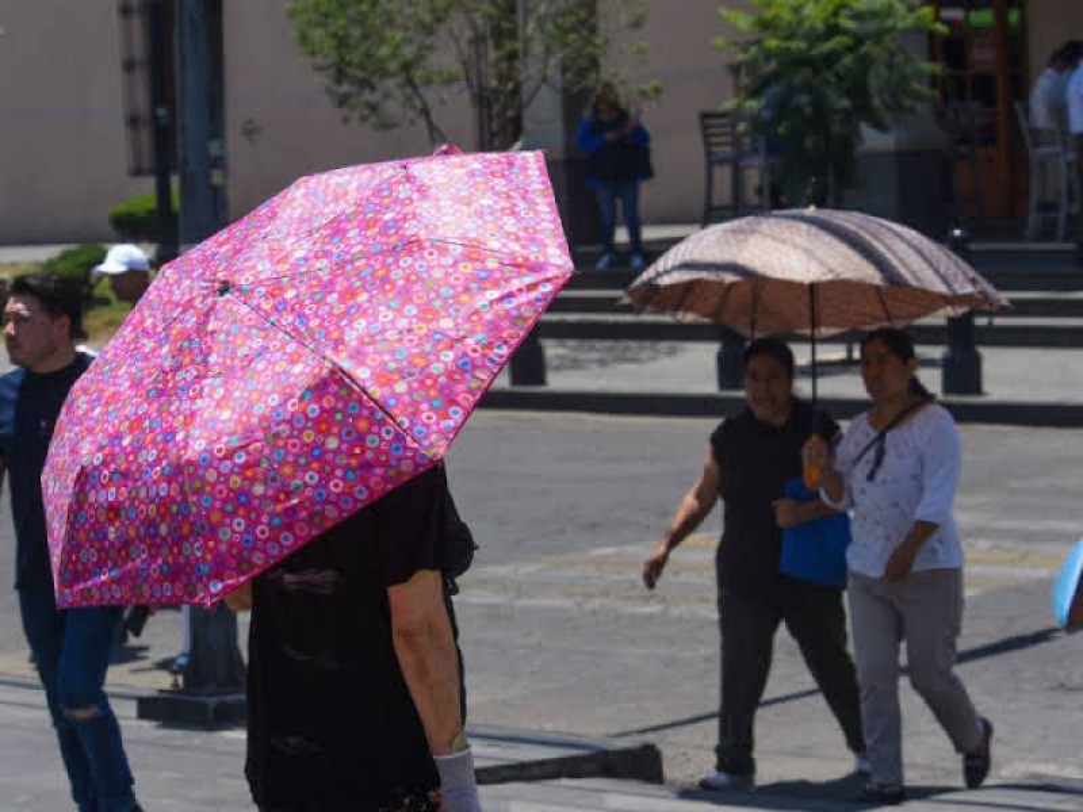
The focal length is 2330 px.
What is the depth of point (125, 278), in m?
11.38
